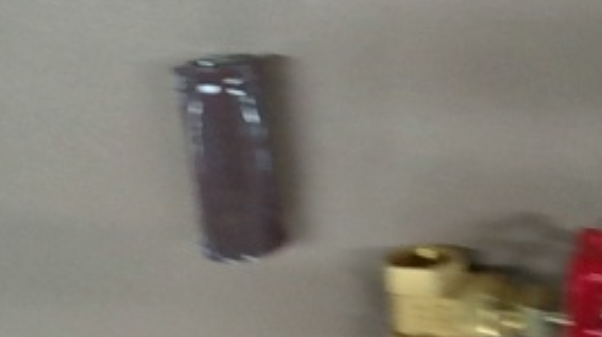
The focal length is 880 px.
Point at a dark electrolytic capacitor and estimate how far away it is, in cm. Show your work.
Position in the image: (222, 87)
Edge pixels: (223, 55), (239, 258)
Span in pixels = √((239 - 223)² + (258 - 55)²) = 204 px
Real span ≈ 6.2 cm
Depth = focal length × real span / span in pixels = 880 × 6.2 / 204 = 26.7 cm
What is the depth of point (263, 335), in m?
0.306
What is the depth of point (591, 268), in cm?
24.4
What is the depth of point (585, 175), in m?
0.277
